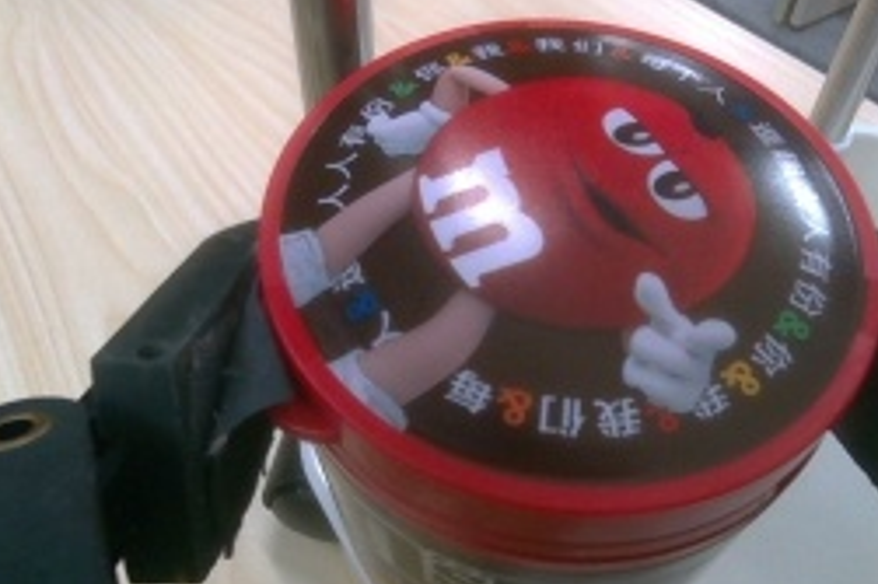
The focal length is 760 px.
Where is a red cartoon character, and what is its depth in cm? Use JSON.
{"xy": [575, 201], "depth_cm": 8.0}
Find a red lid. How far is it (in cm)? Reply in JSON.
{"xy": [571, 260], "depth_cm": 7.6}
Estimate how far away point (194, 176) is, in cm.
32.1
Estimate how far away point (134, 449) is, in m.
0.07
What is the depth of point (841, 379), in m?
0.07
